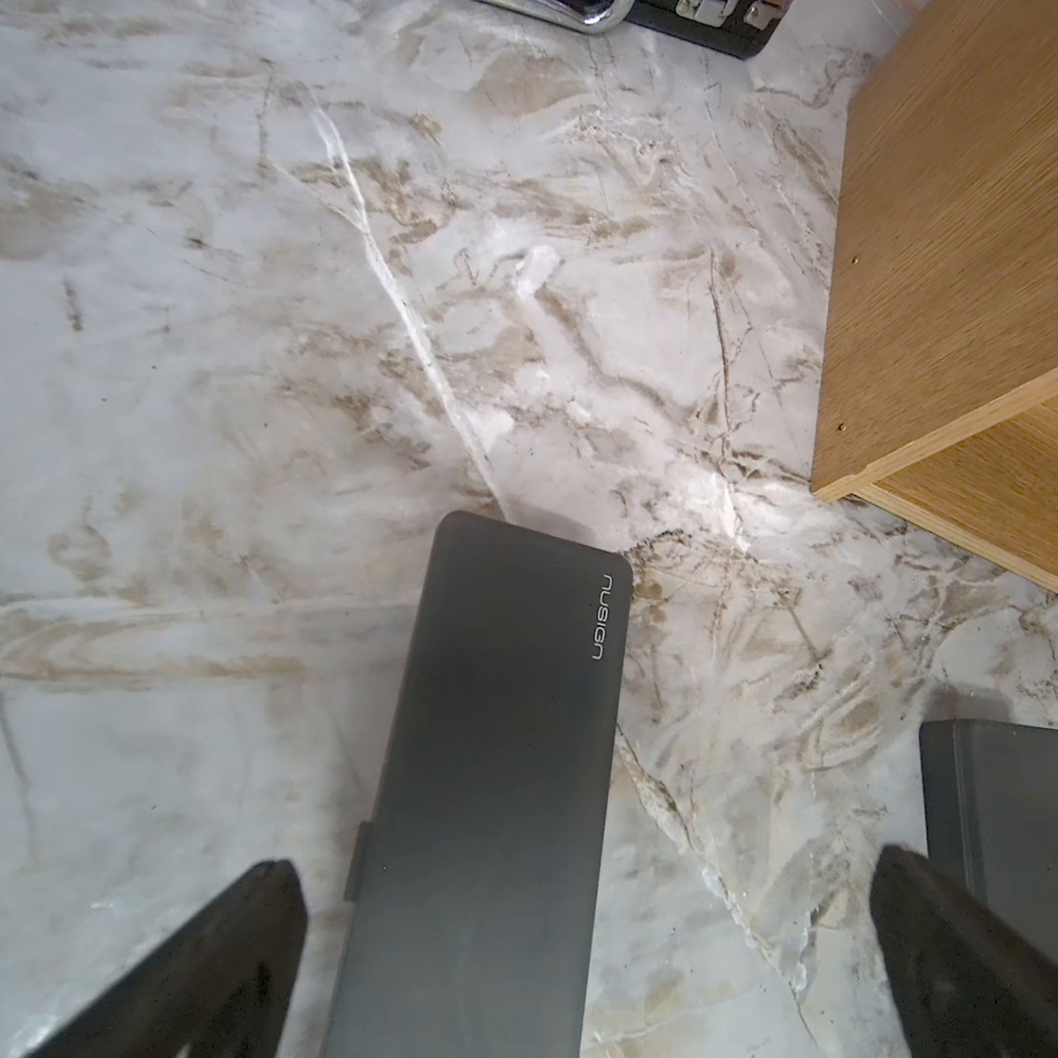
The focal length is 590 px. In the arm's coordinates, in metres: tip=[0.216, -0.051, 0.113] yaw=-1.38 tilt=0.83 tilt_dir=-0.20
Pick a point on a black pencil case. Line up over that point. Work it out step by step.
Black pencil case: at (495, 778)
Going straight down, the gripper lands at: (477, 822)
Gap right in the image ≈ 0.005 m
Gap up in the image ≈ 0.010 m
Image right, in the arm's axes = (cos(yaw), sin(yaw)) = (cos(-1.38), sin(-1.38)) = (0.190, -0.982)
Image up, in the arm's axes = (-sin(yaw), cos(yaw)) = (0.982, 0.190)
Move = gap right × image right + gap up × image up = 0.005 × (0.190, -0.982) + 0.010 × (0.982, 0.190) = (0.011, -0.003) m
Goal = tip + move = (0.216, -0.051) + (0.011, -0.003) = (0.227, -0.054) m
Distance to move = √(0.011² + (-0.003)²) = 0.011 m
Already lined up (within 0.02 m)? 0.011 < 0.02, so yes
